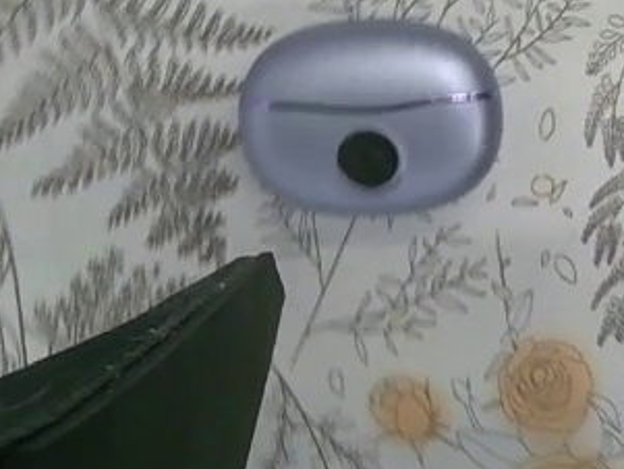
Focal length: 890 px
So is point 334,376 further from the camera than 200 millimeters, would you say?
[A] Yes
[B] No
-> A
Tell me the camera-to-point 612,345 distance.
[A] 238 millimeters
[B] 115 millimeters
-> A
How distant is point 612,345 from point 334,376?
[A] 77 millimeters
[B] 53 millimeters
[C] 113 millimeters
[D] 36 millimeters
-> A
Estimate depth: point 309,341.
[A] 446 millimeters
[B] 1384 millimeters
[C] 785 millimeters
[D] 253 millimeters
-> D
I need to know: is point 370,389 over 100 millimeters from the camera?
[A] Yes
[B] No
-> A
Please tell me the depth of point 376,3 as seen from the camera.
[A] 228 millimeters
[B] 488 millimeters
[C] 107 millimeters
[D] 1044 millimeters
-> A
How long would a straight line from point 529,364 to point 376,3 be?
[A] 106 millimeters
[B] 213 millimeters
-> A
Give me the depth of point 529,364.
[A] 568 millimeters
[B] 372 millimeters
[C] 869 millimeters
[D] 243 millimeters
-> D
